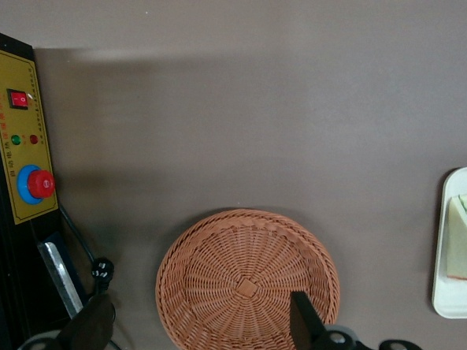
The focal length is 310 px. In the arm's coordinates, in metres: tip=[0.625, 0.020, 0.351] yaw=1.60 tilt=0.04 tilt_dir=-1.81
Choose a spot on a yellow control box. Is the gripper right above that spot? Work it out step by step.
Yellow control box: at (22, 150)
Spot straight below the gripper: (241, 192)
Gap right in the image ≈ -0.305 m
Gap up in the image ≈ 0.072 m
Image right, in the arm's axes = (cos(yaw), sin(yaw)) = (cos(1.60), sin(1.60)) = (-0.029, 1.000)
Image up, in the arm's axes = (-sin(yaw), cos(yaw)) = (-1.000, -0.029)
Move = gap right × image right + gap up × image up = -0.305 × (-0.029, 1.000) + 0.072 × (-1.000, -0.029) = (-0.063, -0.307) m
New position = tip + move = (0.625, 0.020) + (-0.063, -0.307) = (0.562, -0.287) m
Distance to move = √((-0.063)² + (-0.307)²) = 0.313 m
Lined up (within 0.02 m)? 0.313 ≥ 0.02, so no
